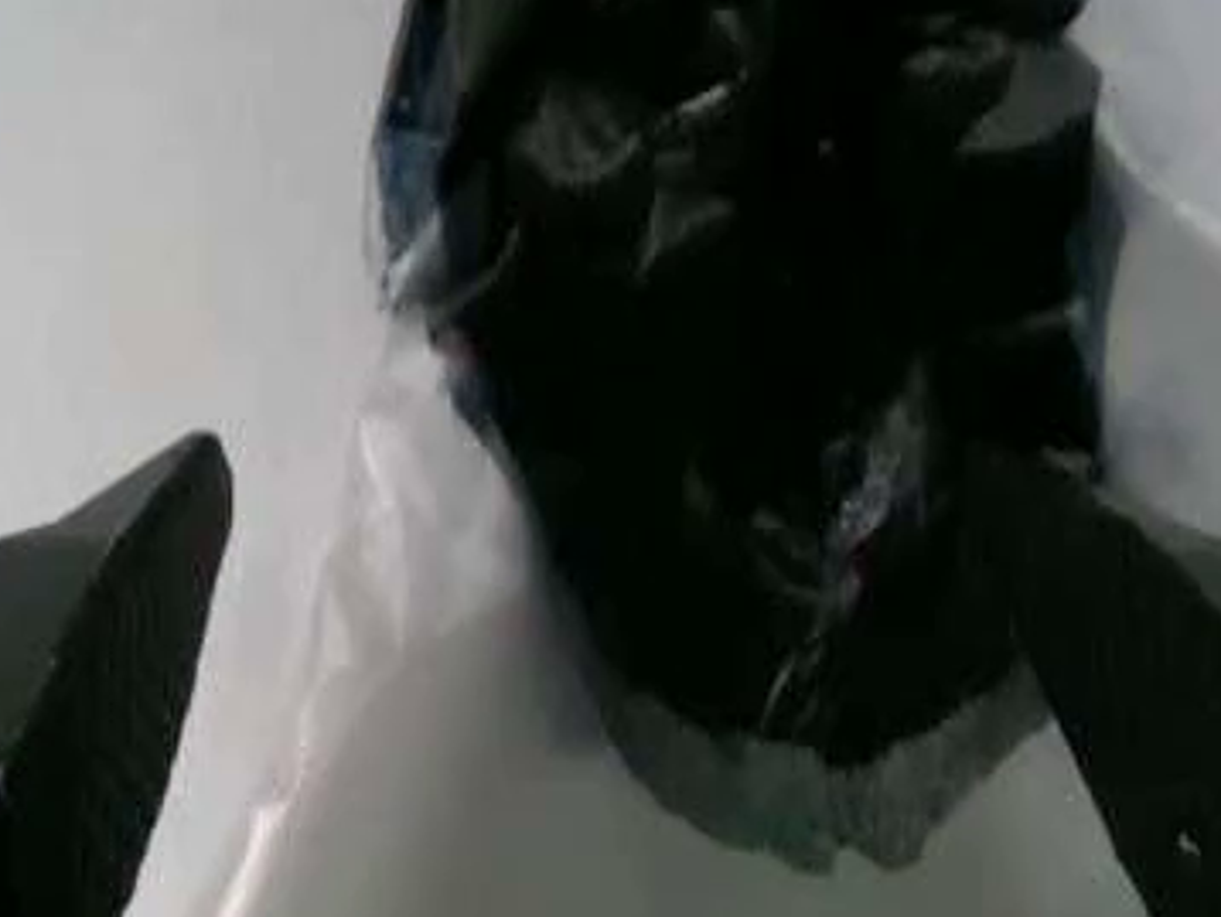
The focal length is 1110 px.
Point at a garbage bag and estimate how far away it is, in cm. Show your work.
Pixel: (738, 117)
Endpoints: (390, 259), (1072, 259)
Apparent size = 1072 − 390 = 682 px
True size ≈ 7.4 cm
Distance from the camera = focal length × true size / apparent size = 1110 × 7.4 / 682 = 12.0 cm
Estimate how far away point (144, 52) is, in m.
0.157
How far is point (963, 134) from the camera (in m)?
0.111
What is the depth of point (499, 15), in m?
0.118
